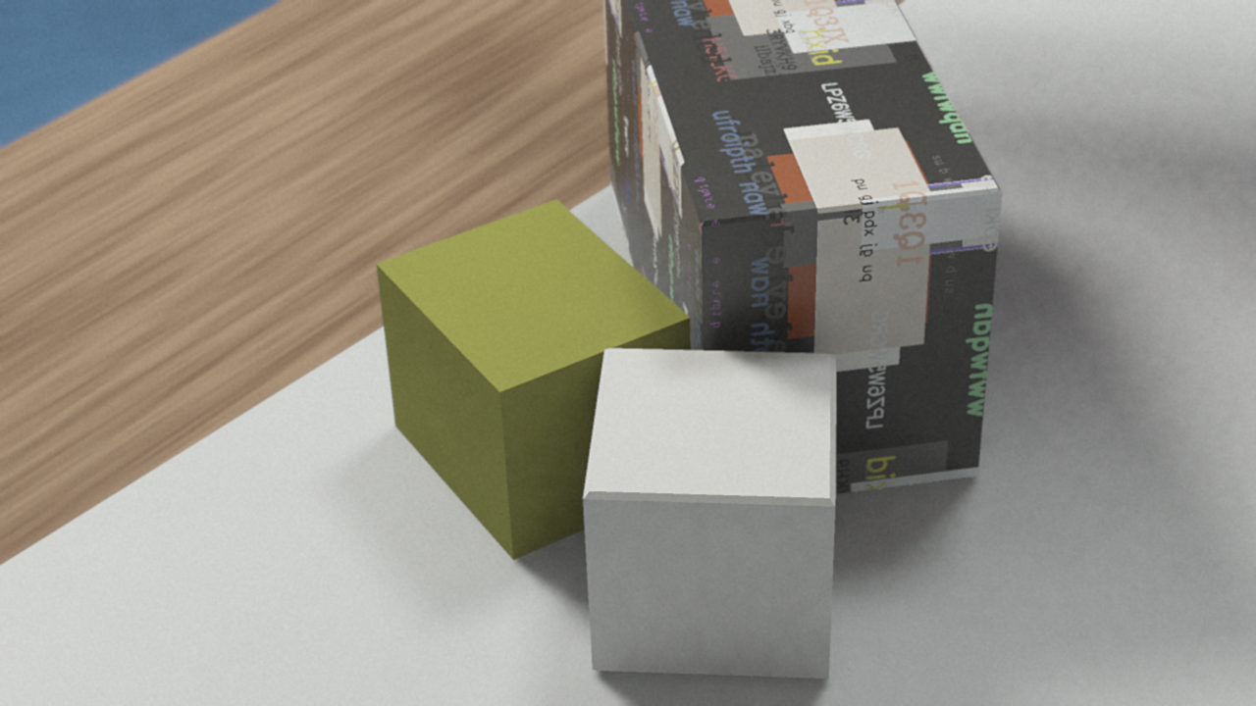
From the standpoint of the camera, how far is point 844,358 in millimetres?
474

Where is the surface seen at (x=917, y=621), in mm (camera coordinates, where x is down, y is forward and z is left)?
(56, 464, -60)

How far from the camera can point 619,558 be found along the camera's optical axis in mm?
435

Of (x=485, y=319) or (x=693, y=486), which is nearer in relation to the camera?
(x=693, y=486)

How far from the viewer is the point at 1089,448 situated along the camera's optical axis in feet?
1.666

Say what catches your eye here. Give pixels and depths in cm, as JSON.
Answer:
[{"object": "box", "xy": [813, 210], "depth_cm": 45.0}, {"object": "cube", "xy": [712, 513], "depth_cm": 42.6}]

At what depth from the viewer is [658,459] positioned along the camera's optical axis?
1.422ft

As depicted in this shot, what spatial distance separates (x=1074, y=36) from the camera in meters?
0.662

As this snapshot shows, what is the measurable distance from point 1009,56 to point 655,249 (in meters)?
0.180

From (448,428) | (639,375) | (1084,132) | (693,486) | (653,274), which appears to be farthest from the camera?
(1084,132)

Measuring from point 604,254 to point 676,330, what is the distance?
3.1 centimetres

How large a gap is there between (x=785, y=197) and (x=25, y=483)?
19.1 cm

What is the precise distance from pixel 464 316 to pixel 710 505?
0.082 meters

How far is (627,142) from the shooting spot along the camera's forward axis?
21.72 inches

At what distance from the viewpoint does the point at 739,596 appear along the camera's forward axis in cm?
43.8

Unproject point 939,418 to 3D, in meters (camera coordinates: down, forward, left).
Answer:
(0.014, 0.488, -0.068)

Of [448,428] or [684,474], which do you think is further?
[448,428]

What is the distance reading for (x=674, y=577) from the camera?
43.6 centimetres
